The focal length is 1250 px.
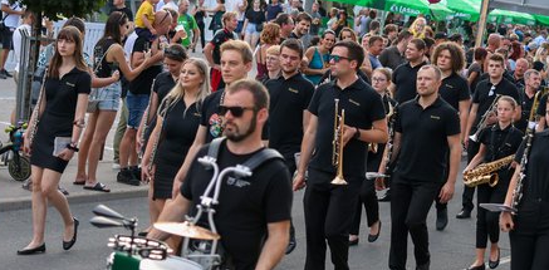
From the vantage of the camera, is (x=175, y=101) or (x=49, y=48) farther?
(x=49, y=48)

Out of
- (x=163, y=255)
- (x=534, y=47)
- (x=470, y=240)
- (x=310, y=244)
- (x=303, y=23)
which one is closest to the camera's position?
(x=163, y=255)

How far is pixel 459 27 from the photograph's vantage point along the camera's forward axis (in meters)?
50.3

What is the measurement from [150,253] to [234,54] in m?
3.76

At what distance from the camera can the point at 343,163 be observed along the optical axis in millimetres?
9634

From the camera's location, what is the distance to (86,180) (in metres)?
14.0

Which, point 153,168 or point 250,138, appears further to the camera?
point 153,168

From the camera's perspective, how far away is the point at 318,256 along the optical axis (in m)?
9.34

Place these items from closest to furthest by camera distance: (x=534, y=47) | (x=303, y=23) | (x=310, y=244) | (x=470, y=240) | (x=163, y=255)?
(x=163, y=255) < (x=310, y=244) < (x=470, y=240) < (x=303, y=23) < (x=534, y=47)

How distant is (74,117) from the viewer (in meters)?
10.6

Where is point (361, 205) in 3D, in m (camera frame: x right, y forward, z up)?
(0.90, 12.97, -0.73)

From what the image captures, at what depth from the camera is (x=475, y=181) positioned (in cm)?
1209

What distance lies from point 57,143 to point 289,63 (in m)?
2.01

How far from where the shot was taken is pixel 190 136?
374 inches

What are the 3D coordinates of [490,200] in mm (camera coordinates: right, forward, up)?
(2172, 12446, -655)

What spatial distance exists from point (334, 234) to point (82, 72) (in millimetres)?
2745

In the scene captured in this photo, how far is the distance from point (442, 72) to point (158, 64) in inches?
136

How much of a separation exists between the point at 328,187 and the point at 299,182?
1.30 ft

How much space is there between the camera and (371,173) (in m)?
10.5

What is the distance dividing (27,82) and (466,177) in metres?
5.81

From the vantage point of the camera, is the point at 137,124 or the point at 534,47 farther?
the point at 534,47

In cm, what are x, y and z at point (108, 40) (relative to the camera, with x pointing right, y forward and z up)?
(-183, 1406, 104)

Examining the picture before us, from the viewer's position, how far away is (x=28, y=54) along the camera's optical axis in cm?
1559
